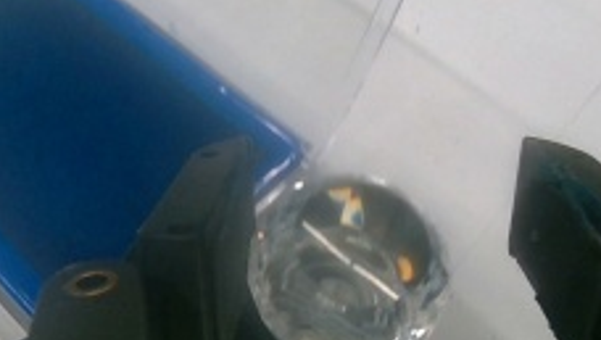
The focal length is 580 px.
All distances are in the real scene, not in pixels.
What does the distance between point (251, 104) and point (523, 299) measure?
10.1 cm

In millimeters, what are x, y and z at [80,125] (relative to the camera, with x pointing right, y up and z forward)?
(-64, 13, 172)

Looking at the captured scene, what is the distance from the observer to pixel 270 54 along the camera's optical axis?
21.2cm

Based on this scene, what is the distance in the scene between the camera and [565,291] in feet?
0.280

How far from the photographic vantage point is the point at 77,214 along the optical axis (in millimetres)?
156

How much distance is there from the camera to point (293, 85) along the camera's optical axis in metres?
0.204

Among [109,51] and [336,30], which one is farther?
[336,30]

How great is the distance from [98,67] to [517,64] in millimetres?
153

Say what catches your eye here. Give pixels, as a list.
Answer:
- crystal-topped stamp (349,262)

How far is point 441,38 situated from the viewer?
8.80 inches

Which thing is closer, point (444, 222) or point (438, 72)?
point (444, 222)

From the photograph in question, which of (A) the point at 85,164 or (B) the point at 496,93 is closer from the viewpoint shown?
(A) the point at 85,164

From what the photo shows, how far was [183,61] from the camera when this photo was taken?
18.5cm

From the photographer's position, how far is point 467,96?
0.682 feet

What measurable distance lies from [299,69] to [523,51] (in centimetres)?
9.1

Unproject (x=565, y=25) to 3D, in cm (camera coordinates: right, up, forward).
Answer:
(11.2, 6.1, 23.4)

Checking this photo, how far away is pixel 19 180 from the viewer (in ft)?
0.527

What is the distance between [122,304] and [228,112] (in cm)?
11.4
